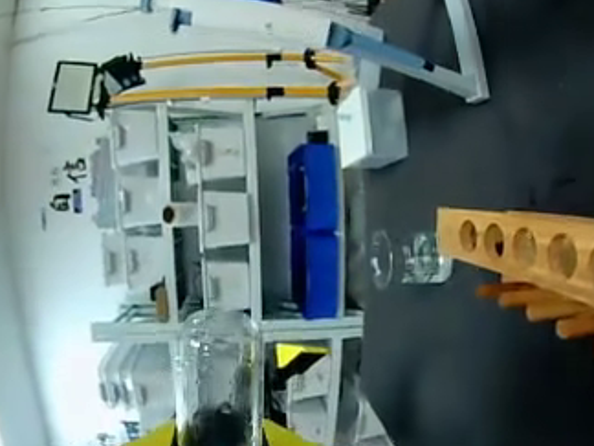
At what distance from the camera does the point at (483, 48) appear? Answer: Roughly 0.319 m.
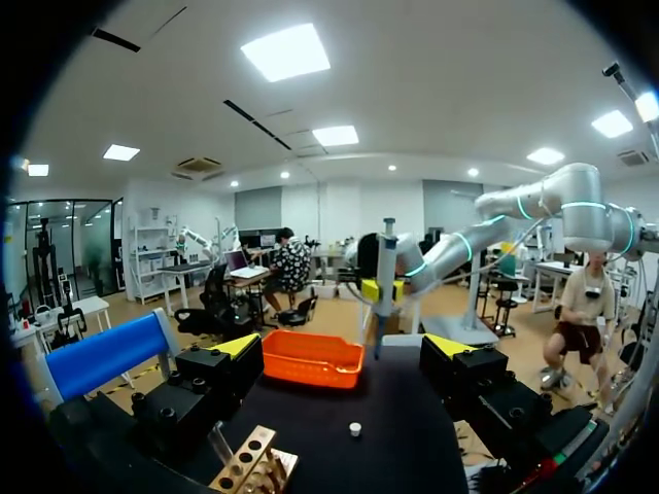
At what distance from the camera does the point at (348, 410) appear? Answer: Roughly 0.416 m.
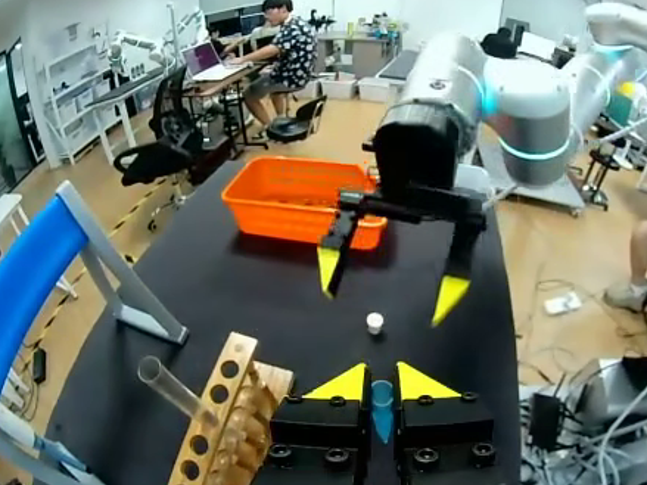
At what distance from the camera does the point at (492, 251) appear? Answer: Roughly 0.518 m.
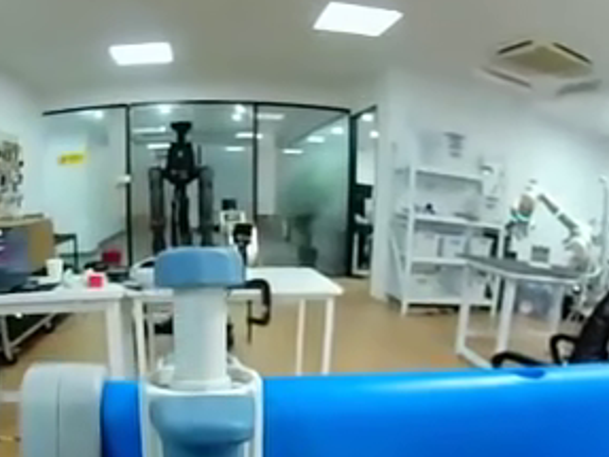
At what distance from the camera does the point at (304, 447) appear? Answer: Roughly 0.105 m.
